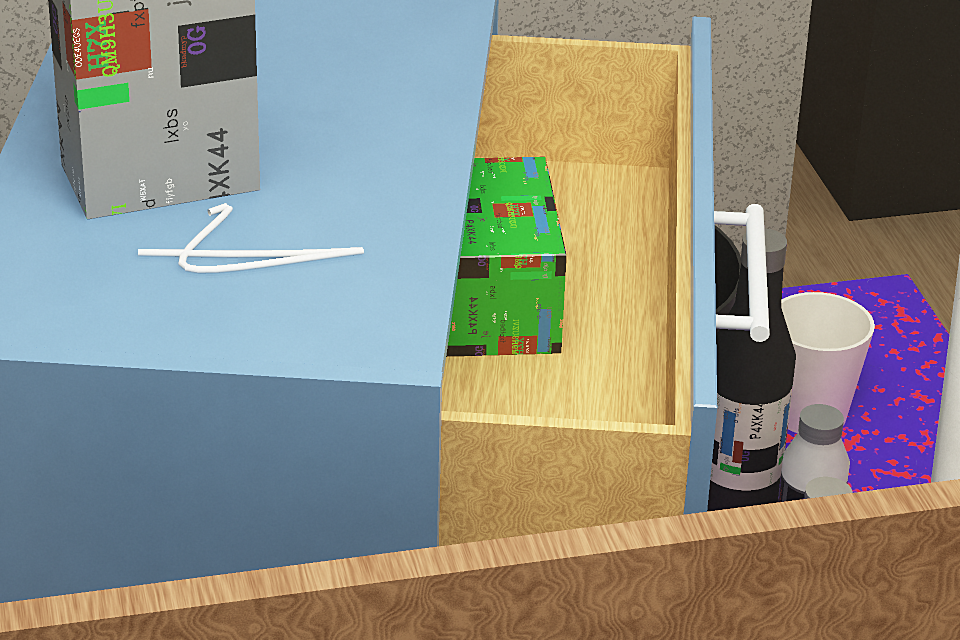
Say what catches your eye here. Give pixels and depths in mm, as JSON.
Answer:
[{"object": "box", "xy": [509, 263], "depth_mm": 1441}]

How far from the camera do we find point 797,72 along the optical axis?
2.29 meters

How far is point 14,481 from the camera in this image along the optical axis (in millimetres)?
1289

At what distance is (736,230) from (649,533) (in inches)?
48.39

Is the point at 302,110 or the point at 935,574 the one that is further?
the point at 302,110

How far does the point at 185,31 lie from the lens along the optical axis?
1317 millimetres

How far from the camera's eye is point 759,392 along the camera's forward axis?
1.70 metres

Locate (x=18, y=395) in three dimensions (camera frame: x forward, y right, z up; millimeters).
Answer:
(1257, -235, -38)

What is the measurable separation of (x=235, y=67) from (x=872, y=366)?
0.78m

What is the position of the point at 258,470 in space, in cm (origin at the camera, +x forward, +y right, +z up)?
(127.4, -11.4, -7.8)

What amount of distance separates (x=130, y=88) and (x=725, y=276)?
0.69m

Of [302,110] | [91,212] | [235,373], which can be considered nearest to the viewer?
[235,373]

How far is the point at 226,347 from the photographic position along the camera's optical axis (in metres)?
1.26

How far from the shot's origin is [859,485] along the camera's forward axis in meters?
1.82

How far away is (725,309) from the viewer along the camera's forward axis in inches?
71.41

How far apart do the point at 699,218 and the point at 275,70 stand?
286 millimetres

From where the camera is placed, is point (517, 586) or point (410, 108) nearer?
point (517, 586)

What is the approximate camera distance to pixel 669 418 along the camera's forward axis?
4.478 feet
